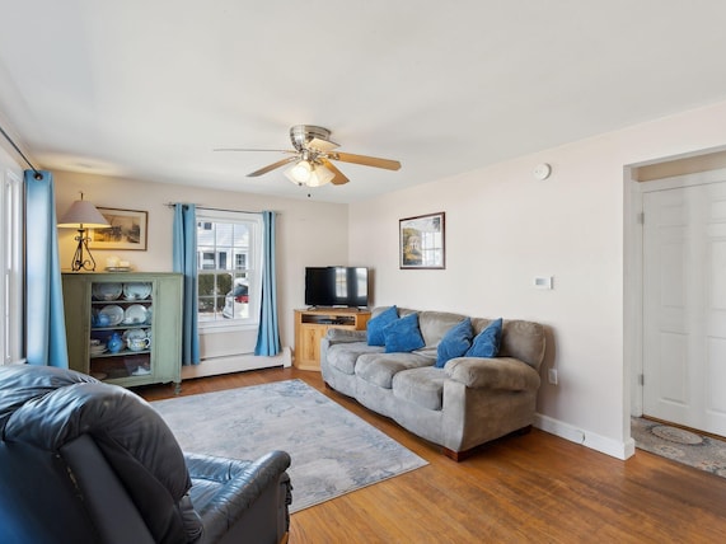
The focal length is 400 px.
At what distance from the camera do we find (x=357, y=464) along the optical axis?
271cm

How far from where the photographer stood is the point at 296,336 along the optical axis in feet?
17.5

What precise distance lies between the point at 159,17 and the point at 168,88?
684 millimetres

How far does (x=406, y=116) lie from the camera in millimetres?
2602

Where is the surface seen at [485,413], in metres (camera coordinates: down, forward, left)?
(1.01, 2.79, -0.87)

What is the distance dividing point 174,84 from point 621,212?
2.99 metres

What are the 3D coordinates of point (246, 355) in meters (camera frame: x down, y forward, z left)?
(1.09, 5.26, 1.53)

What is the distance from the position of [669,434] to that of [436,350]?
1.98m

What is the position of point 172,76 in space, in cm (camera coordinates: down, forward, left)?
(-103, 214, 101)

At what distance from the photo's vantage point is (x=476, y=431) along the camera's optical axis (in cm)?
275

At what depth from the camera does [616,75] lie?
2017mm

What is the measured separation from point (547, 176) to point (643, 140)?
0.72 metres

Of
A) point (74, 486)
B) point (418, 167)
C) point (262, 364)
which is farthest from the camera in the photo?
point (262, 364)

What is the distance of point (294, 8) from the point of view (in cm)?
156

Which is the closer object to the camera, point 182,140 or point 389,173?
point 182,140

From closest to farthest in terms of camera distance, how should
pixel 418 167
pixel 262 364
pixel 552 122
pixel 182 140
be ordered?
pixel 552 122, pixel 182 140, pixel 418 167, pixel 262 364

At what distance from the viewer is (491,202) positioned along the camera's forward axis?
3.76 m

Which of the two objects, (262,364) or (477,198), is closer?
(477,198)

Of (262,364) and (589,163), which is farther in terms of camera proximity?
(262,364)

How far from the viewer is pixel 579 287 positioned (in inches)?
119

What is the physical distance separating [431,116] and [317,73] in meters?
0.88

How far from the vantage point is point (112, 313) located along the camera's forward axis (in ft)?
13.8

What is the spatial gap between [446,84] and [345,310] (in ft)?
11.4
